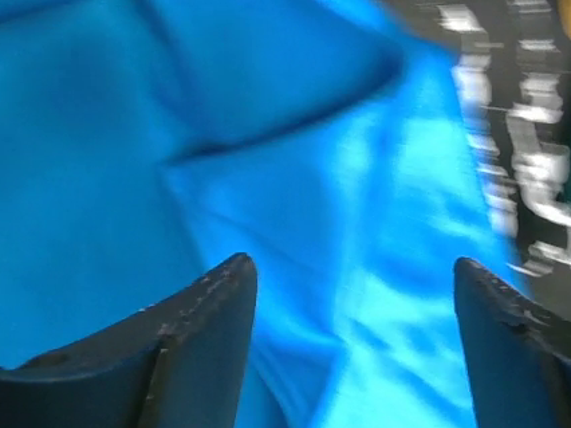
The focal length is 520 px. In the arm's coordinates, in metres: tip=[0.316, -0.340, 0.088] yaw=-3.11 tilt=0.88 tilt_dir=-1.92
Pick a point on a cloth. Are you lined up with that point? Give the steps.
Cloth: at (168, 98)
Where the gripper would land, going straight down: (299, 243)
Gap right in the image ≈ -0.046 m
Gap up in the image ≈ 0.053 m
Image right, in the arm's axes = (cos(yaw), sin(yaw)) = (cos(-3.11), sin(-3.11)) = (-1.000, -0.032)
Image up, in the arm's axes = (-sin(yaw), cos(yaw)) = (0.032, -1.000)
Move = gap right × image right + gap up × image up = -0.046 × (-1.000, -0.032) + 0.053 × (0.032, -1.000) = (0.048, -0.052) m
New position = tip + move = (0.316, -0.340) + (0.048, -0.052) = (0.364, -0.392) m
Distance to move = √(0.048² + (-0.052)²) = 0.071 m
Lined up (within 0.02 m)? 0.071 ≥ 0.02, so no
